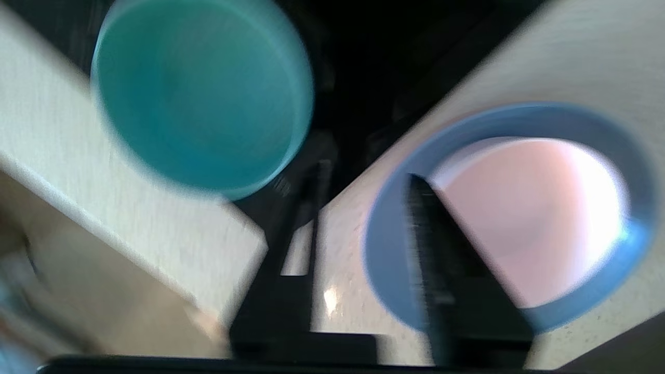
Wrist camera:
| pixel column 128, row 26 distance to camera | 7.0 inches |
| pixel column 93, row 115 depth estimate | 9.5 inches |
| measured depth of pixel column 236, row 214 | 10.6 inches |
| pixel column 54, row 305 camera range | 55.0 inches |
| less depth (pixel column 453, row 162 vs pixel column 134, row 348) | pixel column 453, row 162 |
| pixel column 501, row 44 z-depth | 8.9 inches |
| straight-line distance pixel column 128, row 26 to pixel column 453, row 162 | 8.8 inches |
